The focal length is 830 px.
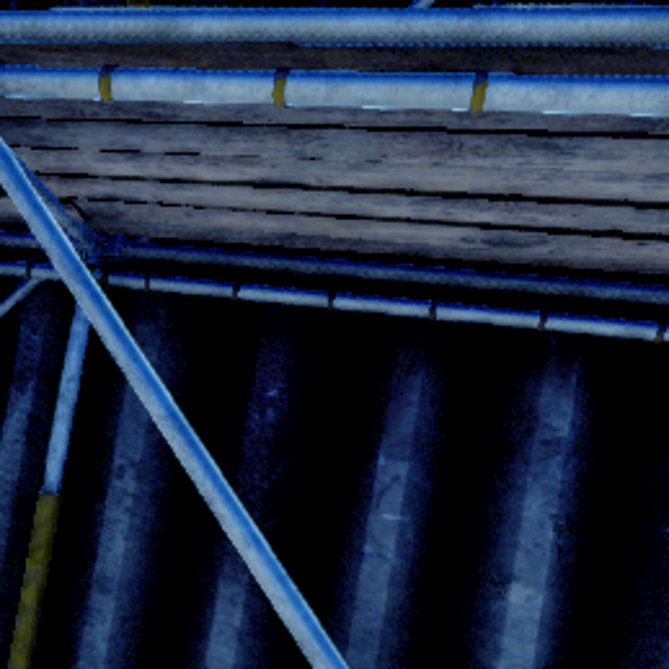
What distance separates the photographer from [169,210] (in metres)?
2.80

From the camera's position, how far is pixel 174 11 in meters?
1.70

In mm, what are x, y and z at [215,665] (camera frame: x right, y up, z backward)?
(-441, -1240, -2940)

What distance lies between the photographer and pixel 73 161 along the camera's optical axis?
2482mm

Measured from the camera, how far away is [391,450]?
10.2 ft

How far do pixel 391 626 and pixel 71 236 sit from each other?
6.11 ft

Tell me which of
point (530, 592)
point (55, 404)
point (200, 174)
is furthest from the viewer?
point (55, 404)

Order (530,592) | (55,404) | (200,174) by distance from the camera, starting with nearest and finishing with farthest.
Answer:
1. (200,174)
2. (530,592)
3. (55,404)

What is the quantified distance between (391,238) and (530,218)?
44 cm

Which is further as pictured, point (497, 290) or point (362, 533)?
point (497, 290)

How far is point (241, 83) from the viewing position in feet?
5.42

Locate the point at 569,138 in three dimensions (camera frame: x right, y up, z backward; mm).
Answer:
(491, 419, -2127)

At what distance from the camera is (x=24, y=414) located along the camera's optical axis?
3.20 metres

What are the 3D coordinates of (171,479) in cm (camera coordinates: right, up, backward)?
(-66, -58, -322)

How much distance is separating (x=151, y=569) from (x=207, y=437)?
1.89 feet

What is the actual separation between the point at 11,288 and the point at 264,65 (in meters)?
2.07

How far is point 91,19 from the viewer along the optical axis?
1.70 meters

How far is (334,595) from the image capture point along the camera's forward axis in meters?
3.05

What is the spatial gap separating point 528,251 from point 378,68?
1124 mm

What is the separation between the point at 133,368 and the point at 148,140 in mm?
1019

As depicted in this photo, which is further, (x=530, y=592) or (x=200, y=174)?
(x=530, y=592)

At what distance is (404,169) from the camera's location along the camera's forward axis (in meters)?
2.36
